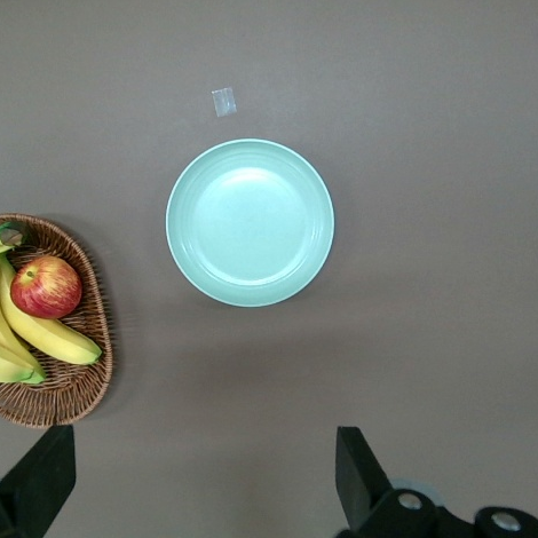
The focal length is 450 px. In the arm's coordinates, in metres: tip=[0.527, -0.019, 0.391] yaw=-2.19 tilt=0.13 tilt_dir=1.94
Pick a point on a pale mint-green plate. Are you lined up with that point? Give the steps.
Pale mint-green plate: at (250, 208)
Going straight down, the gripper lands at: (248, 257)
Gap right in the picture ≈ 0.003 m
Gap up in the picture ≈ 0.058 m
Picture right, in the arm's axes = (cos(yaw), sin(yaw)) = (cos(-2.19), sin(-2.19)) = (-0.580, -0.814)
Picture up, in the arm's axes = (-sin(yaw), cos(yaw)) = (0.814, -0.580)
Move = gap right × picture right + gap up × picture up = 0.003 × (-0.580, -0.814) + 0.058 × (0.814, -0.580) = (0.045, -0.036) m
New position = tip + move = (0.527, -0.019) + (0.045, -0.036) = (0.572, -0.055) m
Length of the move = √(0.045² + (-0.036)²) = 0.058 m
Lined up (within 0.02 m)? 0.058 ≥ 0.02, so no
